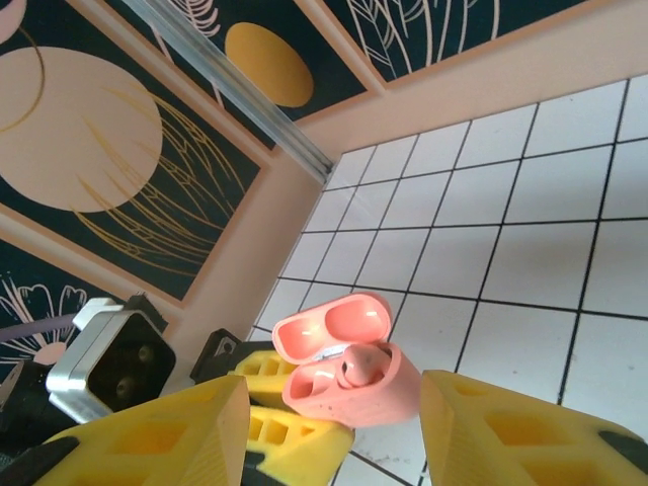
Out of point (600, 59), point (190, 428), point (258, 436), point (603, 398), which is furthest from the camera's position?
point (600, 59)

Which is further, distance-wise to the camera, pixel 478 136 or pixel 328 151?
pixel 328 151

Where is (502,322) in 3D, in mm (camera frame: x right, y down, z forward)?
(183, 77, 407)

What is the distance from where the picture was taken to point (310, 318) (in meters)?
0.170

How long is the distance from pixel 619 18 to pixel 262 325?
2.075ft

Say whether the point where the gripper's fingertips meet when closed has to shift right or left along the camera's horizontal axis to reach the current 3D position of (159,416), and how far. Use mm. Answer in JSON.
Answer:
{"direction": "left", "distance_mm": 31}

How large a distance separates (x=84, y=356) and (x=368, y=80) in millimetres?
594

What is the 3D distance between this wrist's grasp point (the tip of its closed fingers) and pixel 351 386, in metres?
0.058

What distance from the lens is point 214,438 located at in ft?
0.226

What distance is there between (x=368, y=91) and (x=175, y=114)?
1.130ft

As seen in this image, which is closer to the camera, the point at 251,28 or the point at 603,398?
the point at 603,398

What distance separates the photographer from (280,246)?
84.4 centimetres

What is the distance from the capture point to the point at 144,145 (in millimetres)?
682

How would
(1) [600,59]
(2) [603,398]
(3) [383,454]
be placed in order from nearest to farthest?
(2) [603,398]
(3) [383,454]
(1) [600,59]

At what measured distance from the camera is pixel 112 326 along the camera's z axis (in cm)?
17.4

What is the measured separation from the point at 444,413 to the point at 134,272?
0.690m

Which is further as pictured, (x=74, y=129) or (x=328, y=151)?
(x=328, y=151)

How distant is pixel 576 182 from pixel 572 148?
2.15 inches

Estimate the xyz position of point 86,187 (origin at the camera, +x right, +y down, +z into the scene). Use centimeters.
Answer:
(-37.6, -9.4, 62.9)

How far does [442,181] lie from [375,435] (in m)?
0.358

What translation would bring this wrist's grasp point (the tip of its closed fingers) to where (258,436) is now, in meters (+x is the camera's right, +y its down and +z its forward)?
(-0.030, 0.047, 0.079)

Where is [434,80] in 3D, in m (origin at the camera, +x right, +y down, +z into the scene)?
(0.163, -0.245, 0.585)

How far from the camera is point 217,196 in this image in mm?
764

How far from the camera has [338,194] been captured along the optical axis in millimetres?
769

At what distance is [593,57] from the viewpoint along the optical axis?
0.459 m

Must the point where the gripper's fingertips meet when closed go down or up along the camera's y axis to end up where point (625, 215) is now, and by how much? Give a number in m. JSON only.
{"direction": "up", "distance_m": 0.065}

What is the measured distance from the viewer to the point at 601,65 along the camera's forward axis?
463 millimetres
